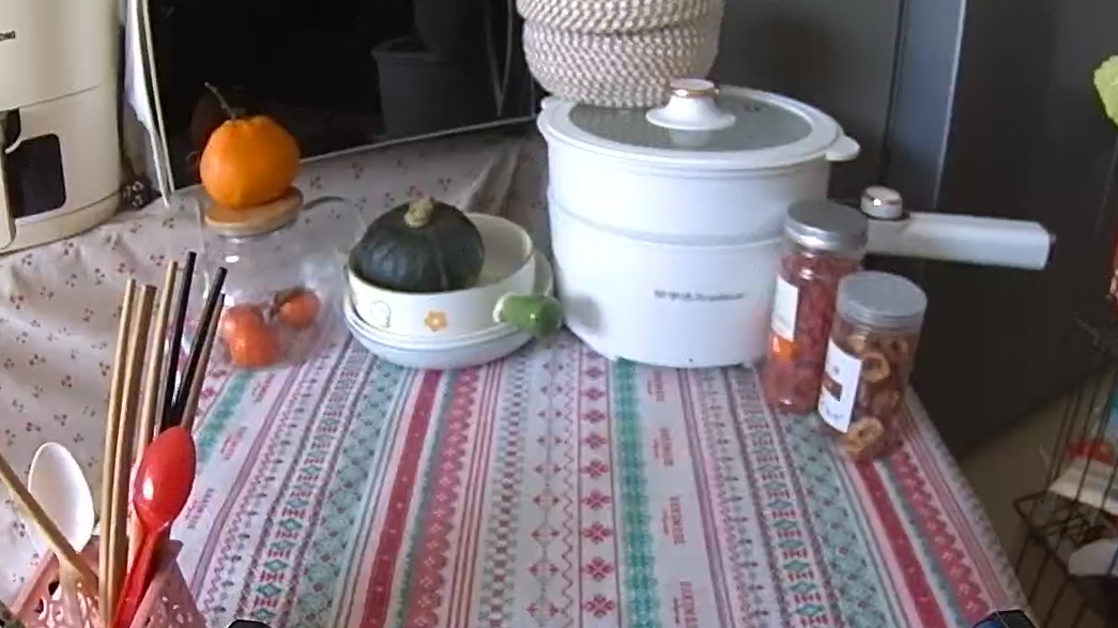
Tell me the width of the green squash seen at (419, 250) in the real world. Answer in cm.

It measures about 10 centimetres.

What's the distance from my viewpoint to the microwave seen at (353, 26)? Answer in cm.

Its depth is about 65 centimetres.

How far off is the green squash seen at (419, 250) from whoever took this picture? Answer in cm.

It's 58 centimetres away.

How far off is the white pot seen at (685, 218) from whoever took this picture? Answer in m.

0.54 metres or so.

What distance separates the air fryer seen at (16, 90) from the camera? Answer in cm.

I'd say 53 centimetres.

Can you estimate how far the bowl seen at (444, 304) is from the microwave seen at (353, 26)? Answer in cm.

Just about 31 centimetres.

